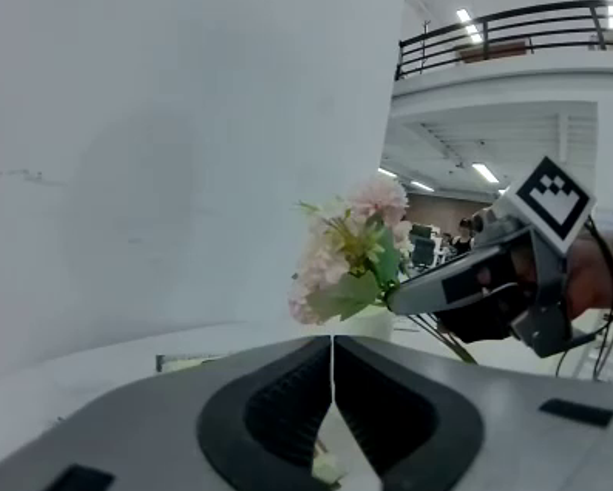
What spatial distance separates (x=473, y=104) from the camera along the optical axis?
1776 millimetres

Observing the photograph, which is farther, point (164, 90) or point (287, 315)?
point (287, 315)

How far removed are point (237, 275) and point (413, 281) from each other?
1.344 ft

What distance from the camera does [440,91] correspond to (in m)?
2.025

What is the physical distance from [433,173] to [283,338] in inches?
229.34

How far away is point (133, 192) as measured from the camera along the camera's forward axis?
356 mm

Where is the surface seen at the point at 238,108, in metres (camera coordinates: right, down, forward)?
(-0.143, -0.272, 0.413)

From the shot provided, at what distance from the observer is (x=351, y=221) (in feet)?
0.596

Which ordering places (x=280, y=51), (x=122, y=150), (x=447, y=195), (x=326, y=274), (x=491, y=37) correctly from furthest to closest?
(x=447, y=195), (x=491, y=37), (x=280, y=51), (x=122, y=150), (x=326, y=274)

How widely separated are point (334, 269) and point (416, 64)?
13.006 feet

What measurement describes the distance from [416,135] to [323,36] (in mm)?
3315

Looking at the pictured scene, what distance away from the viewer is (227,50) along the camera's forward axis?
0.359 meters

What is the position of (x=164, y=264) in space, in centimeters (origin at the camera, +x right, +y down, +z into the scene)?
(-27.5, 4.1, 42.0)

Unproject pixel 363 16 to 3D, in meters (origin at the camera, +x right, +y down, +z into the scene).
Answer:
(0.156, -0.686, 0.484)

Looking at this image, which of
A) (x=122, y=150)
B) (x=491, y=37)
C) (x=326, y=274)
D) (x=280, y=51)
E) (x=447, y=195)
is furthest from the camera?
(x=447, y=195)

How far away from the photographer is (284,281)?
591 millimetres

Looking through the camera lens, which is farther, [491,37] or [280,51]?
[491,37]

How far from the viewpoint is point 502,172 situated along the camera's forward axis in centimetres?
371.1

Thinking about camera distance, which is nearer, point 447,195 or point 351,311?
point 351,311

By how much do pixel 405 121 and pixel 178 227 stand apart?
3251 mm

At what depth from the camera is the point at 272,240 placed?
542 millimetres

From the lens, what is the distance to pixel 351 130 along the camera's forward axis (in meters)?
0.581

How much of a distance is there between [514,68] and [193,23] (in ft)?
8.932
